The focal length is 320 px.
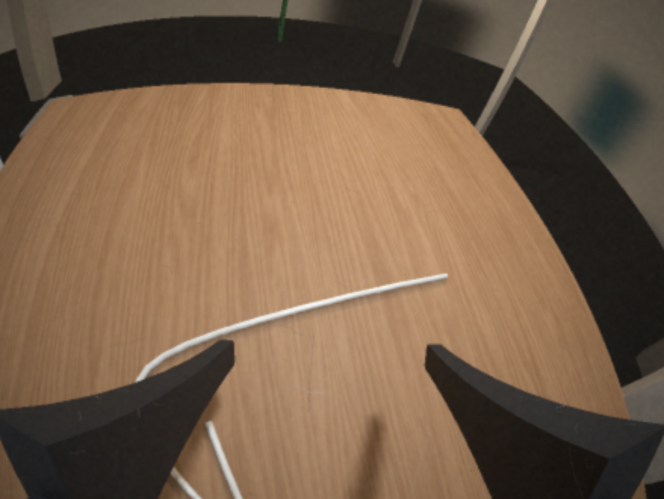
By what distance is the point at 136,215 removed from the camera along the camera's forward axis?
0.219 metres

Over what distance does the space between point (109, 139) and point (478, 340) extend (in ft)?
1.301

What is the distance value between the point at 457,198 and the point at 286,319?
22.0 cm

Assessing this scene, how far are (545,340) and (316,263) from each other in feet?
0.695

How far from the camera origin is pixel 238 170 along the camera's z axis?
0.270 metres

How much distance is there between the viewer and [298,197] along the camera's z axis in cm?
26.5

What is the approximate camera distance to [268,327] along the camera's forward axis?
193 mm

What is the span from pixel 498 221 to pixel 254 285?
25.7cm

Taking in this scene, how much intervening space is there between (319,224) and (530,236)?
23.8cm

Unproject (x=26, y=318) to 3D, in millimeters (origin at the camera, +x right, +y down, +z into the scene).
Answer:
(-217, 51, 146)

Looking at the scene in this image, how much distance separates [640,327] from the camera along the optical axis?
1.459 m

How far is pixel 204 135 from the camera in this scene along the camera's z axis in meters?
0.292

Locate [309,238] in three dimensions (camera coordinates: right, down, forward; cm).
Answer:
(-1.7, -0.9, 24.2)

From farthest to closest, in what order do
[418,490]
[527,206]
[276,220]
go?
[527,206] → [276,220] → [418,490]

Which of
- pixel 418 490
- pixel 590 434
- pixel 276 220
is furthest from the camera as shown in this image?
pixel 276 220

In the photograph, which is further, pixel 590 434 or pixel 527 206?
pixel 527 206

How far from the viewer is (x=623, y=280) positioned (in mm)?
1704

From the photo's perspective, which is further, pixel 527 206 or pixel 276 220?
pixel 527 206

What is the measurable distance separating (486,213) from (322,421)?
0.858ft

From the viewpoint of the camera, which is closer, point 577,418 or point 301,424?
point 577,418

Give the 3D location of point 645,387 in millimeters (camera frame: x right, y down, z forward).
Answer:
(1153, 519, 673)

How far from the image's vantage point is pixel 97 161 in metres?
0.243

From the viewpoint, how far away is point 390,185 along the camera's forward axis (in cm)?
30.0
